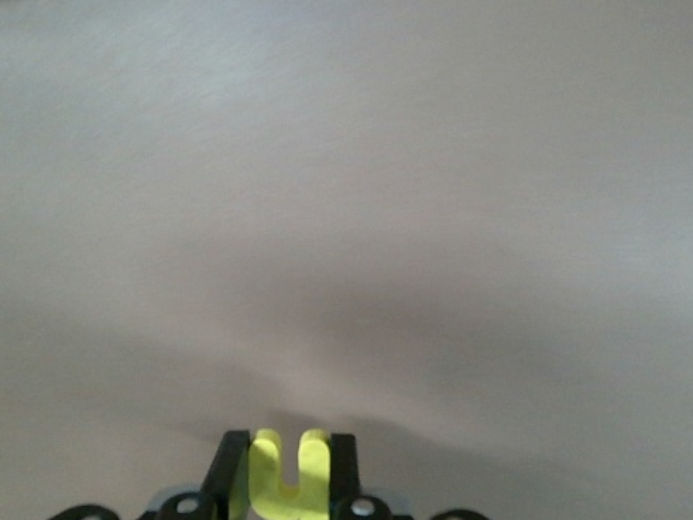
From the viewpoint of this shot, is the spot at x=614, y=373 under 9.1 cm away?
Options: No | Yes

No

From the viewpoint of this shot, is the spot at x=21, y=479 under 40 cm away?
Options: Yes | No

Yes

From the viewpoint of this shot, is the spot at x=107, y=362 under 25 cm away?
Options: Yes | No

Yes

